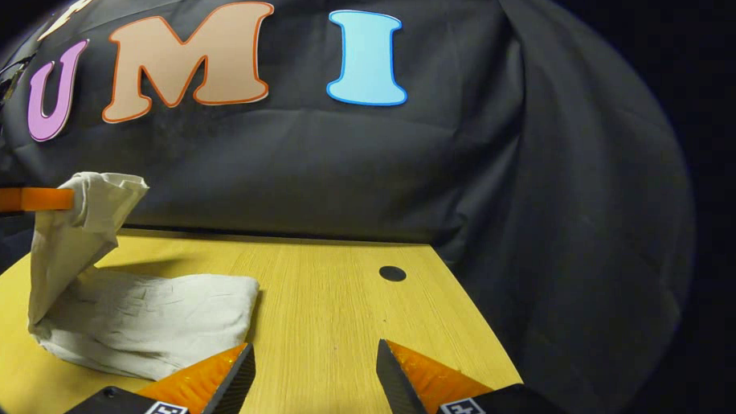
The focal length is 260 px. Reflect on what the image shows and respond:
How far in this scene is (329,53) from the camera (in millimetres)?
447

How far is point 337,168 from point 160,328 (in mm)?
456

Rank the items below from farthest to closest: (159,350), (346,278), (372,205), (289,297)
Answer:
(372,205) → (346,278) → (289,297) → (159,350)

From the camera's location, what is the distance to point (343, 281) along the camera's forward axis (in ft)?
1.482

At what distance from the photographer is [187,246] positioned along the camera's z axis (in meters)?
0.480

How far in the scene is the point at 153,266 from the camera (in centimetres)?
37.5

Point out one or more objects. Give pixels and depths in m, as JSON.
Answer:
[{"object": "pale trousers", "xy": [145, 318], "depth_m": 0.211}]

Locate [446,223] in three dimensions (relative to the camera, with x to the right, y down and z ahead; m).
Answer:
(0.203, 0.044, 0.640)

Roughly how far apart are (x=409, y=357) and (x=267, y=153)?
0.488 m

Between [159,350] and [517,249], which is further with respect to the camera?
[517,249]

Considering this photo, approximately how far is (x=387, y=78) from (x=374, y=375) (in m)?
0.589

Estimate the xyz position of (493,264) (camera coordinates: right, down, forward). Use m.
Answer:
(0.357, 0.164, 0.637)

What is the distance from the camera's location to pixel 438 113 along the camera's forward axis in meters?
0.525

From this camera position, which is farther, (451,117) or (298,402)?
(451,117)

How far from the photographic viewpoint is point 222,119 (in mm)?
435

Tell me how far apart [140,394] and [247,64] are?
571 mm

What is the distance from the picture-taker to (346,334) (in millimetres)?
318

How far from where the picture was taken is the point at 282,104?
461 mm
